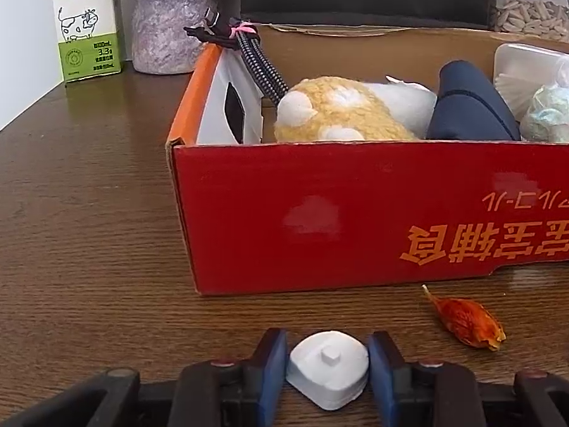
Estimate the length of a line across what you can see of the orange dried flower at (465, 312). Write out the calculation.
Real size ≈ 1.6 cm
Opposite edges: (448, 331), (475, 301)
Size in the image = √((475 − 448)² + (331 − 301)²) = 40 px
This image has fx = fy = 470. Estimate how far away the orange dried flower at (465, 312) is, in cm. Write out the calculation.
Distance from the camera = focal length × real size / size in the image = 470 × 1.6 / 40 = 18.8 cm
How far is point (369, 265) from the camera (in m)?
0.194
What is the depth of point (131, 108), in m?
0.389
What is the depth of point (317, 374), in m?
0.151
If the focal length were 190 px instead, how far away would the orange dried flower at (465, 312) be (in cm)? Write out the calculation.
Distance from the camera = focal length × real size / size in the image = 190 × 1.6 / 40 = 7.6 cm
